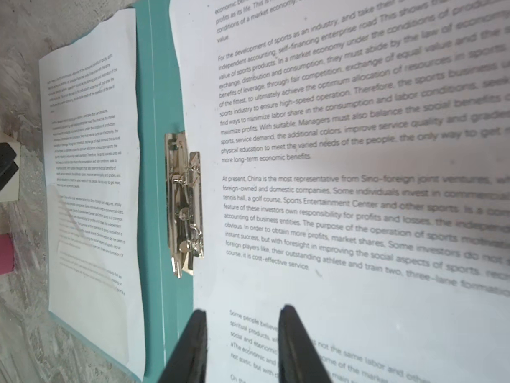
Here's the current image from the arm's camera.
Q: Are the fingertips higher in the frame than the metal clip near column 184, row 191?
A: No.
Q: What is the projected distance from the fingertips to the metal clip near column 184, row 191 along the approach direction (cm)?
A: Something like 11.4 cm.
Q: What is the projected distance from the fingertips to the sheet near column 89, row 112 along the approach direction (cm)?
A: Something like 22.0 cm.
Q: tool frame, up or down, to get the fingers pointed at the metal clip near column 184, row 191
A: The gripper should go down.
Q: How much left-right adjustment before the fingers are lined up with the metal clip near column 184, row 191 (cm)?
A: Should be 3.6 cm left.
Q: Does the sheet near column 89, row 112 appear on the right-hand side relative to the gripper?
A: no
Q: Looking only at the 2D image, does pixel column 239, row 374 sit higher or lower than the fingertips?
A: In the 2D image, pixel column 239, row 374 appears lower than the fingertips.
